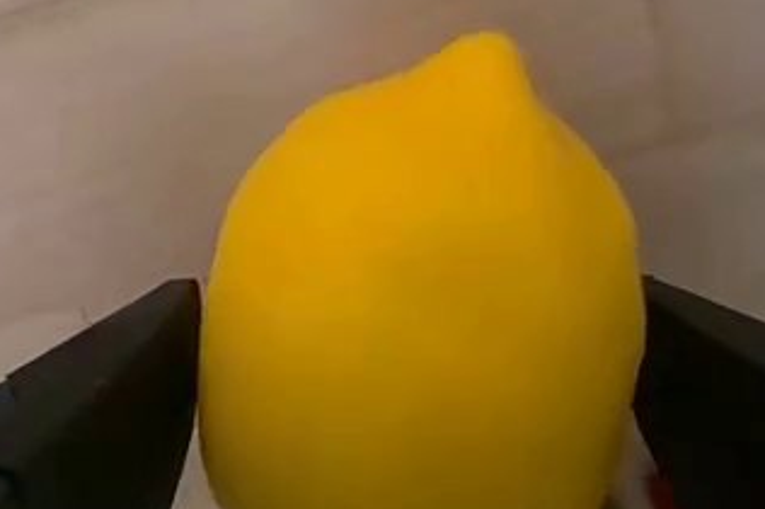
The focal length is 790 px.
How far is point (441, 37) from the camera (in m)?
0.110
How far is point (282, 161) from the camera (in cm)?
9.0
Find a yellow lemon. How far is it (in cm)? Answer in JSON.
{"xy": [424, 333], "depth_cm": 8.0}
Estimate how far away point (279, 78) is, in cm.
11.4
